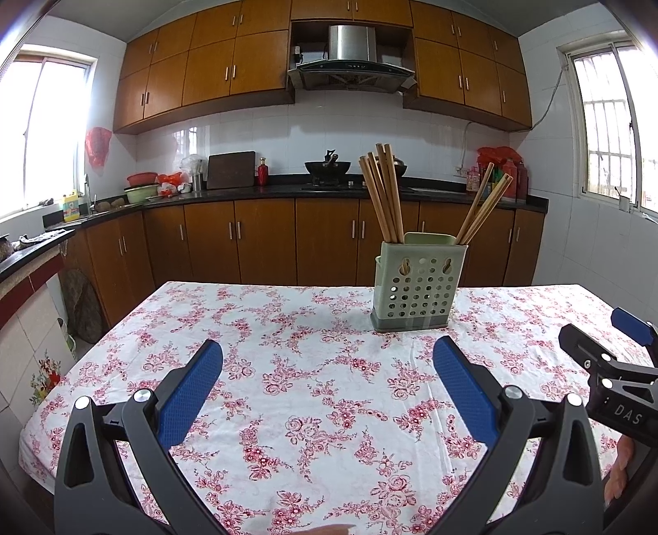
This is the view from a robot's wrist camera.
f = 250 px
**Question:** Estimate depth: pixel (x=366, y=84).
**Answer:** It's roughly 146.6 cm from the lens.

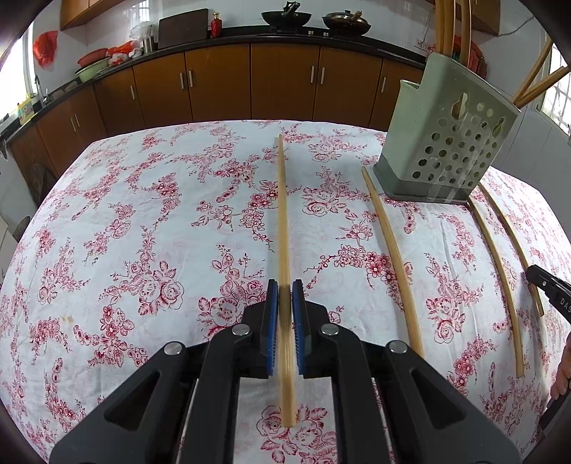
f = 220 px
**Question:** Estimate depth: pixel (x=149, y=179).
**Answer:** It's roughly 18.6 cm from the lens.

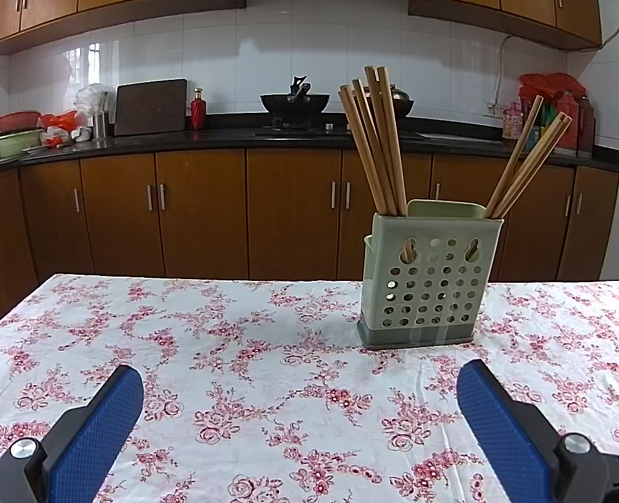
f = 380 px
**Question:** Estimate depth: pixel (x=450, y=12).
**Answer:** It's roughly 153.1 cm from the lens.

